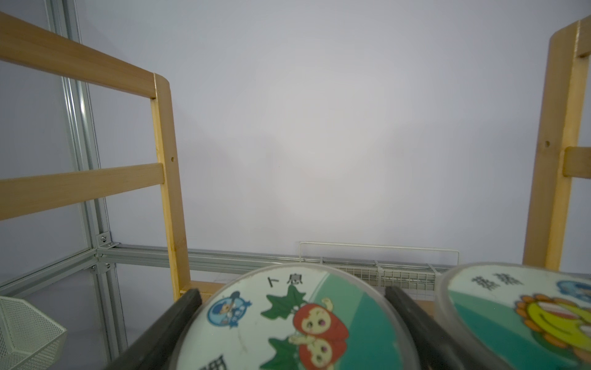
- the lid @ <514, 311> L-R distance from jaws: right: 0.08 metres
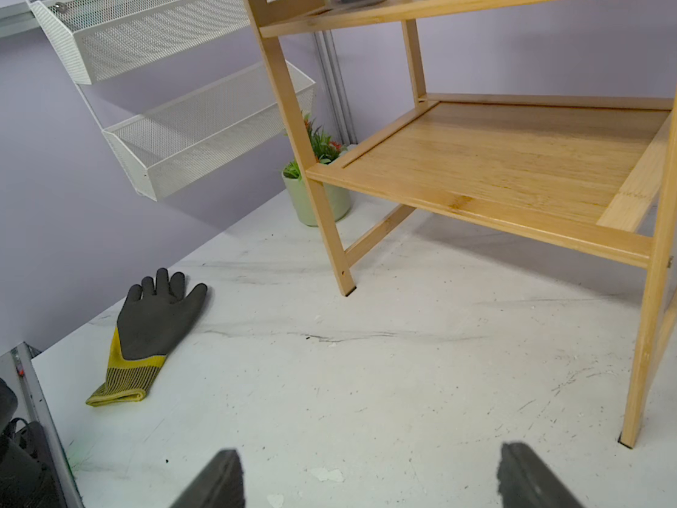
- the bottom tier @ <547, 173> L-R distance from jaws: right: 0.15 metres
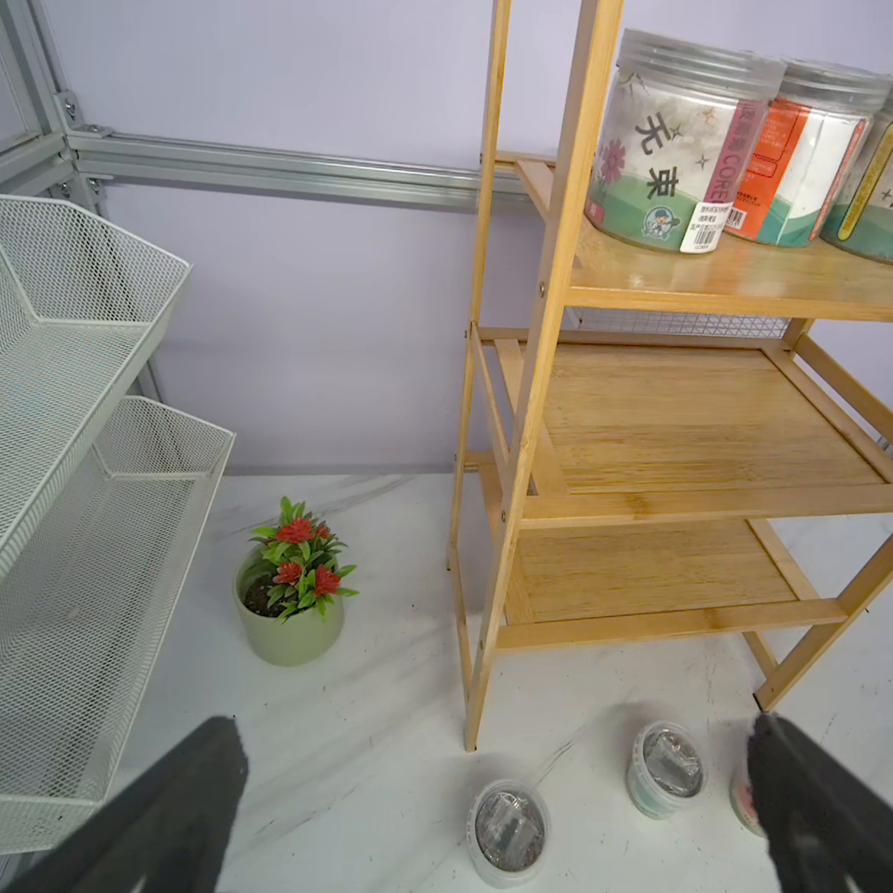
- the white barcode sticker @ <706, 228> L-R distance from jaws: right: 0.10 metres
